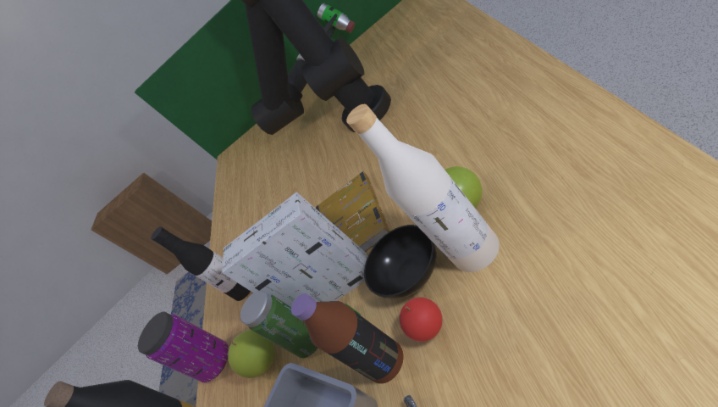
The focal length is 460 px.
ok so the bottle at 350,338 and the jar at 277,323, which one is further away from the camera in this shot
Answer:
jar
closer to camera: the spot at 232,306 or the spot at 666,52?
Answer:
spot at 232,306
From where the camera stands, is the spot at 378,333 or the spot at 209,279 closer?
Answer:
spot at 378,333
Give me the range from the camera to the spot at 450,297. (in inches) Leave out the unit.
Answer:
26.5
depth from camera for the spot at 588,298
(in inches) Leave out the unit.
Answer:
21.8
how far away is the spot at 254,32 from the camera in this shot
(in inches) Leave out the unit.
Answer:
40.7
